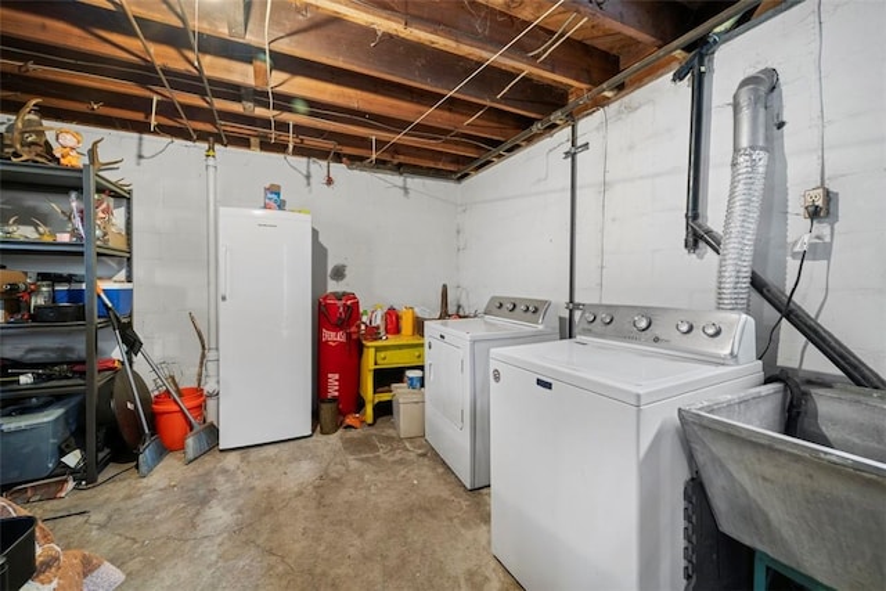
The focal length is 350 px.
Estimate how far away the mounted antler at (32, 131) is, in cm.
208.0
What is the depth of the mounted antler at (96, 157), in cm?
231.4
